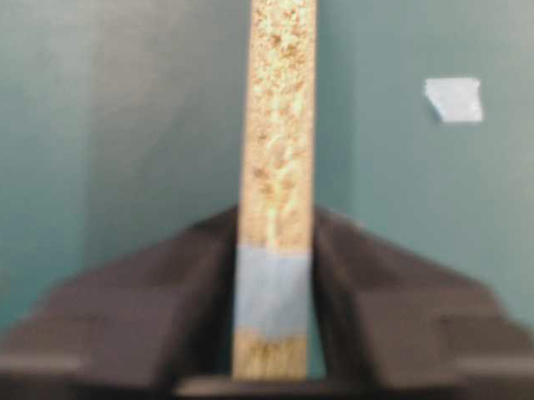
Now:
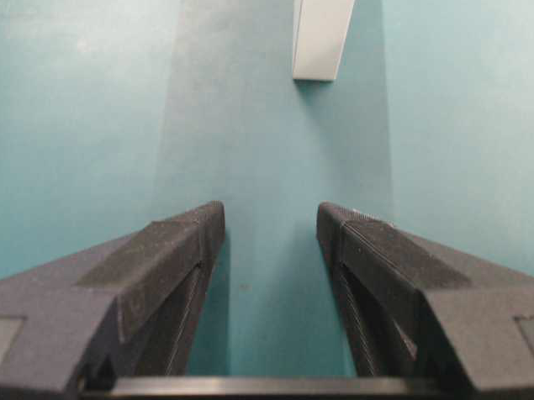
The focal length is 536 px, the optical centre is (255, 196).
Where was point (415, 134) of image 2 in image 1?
out of view
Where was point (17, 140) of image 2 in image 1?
out of view
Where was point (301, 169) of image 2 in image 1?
out of view
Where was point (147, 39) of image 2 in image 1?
out of view
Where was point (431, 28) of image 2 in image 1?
out of view
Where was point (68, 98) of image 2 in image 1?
out of view
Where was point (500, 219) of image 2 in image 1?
out of view
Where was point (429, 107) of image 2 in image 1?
out of view
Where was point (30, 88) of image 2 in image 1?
out of view
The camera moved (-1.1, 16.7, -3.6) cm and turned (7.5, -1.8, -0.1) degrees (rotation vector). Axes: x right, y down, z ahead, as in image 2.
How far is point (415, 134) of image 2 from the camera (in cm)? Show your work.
Match in image 1: out of view, so can't triangulate
Depth: about 17.0 cm
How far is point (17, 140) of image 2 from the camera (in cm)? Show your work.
Match in image 1: out of view, so can't triangulate
Depth: about 16.6 cm
